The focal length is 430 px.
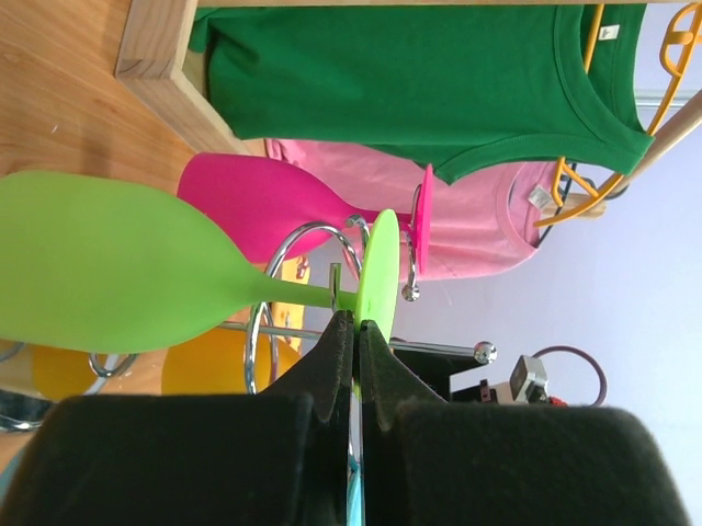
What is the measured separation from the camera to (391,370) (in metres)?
0.092

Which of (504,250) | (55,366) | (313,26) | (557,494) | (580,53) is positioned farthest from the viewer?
(504,250)

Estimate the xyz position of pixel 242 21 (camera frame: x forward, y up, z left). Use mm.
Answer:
(435, 252, 118)

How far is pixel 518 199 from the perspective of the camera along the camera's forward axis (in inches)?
29.14

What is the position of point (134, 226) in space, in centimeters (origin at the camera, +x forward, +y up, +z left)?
(16.7, 1.6, 8.8)

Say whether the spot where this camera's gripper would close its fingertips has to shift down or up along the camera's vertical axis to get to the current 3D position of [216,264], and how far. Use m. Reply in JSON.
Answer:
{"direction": "up", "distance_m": 0.019}

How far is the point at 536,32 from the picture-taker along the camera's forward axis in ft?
1.318

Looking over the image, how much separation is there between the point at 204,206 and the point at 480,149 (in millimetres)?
293

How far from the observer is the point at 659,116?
41.9cm

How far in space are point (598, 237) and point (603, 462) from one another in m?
1.032

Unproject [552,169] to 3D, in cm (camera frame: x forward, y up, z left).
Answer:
(71.0, 16.3, -32.4)

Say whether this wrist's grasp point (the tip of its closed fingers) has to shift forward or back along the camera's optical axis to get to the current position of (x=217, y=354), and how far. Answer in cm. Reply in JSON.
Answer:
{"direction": "forward", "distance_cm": 17.2}

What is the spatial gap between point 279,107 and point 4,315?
0.351m

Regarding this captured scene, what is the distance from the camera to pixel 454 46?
1.384 feet

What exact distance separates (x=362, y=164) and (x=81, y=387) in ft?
1.852

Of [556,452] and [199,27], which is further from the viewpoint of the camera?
[199,27]

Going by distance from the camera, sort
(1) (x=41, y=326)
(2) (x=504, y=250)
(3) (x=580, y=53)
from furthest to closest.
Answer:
(2) (x=504, y=250), (3) (x=580, y=53), (1) (x=41, y=326)

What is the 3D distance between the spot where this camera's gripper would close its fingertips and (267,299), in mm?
45

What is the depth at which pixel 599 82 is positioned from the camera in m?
0.424

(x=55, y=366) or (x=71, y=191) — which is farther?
(x=55, y=366)

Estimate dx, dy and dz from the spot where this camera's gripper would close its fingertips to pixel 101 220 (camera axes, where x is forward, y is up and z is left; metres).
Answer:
(0.015, 0.036, 0.099)

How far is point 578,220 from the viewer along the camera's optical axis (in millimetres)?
933

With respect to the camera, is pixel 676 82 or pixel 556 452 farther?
pixel 676 82

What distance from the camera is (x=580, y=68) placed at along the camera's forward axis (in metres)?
0.407

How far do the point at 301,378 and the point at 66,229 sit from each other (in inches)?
5.09

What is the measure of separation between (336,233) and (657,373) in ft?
3.115

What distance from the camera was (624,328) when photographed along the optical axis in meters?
0.923
